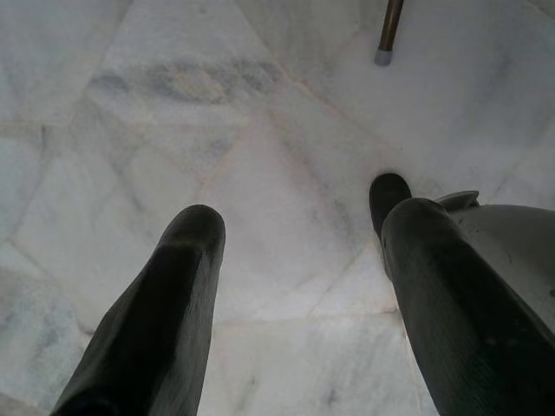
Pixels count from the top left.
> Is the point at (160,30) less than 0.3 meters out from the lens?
No
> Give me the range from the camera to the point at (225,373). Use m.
That's 0.669 meters.
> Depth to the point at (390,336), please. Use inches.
Somewhere near 24.0 inches.
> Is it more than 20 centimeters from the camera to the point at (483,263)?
No
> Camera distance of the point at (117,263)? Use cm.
It's roughly 68.0 centimeters from the lens.
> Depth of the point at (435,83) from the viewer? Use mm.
About 552 millimeters from the camera.
